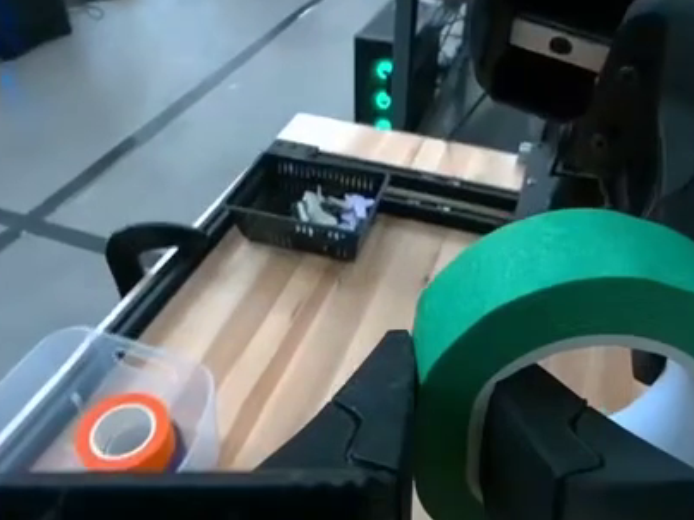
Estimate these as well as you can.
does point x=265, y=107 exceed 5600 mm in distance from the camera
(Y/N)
N
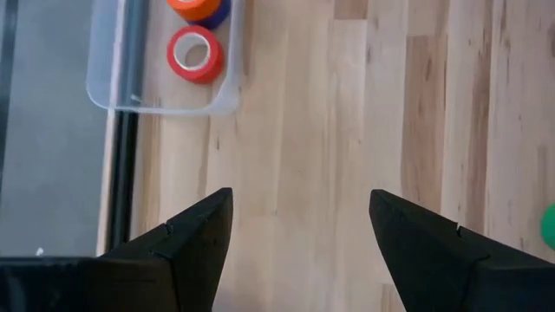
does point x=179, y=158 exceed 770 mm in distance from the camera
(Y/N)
N
